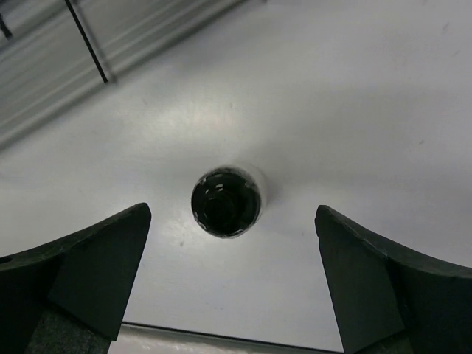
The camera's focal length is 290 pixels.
- the black-lidded jar at (226,204) axial distance ahead of gripper: 2.9 cm
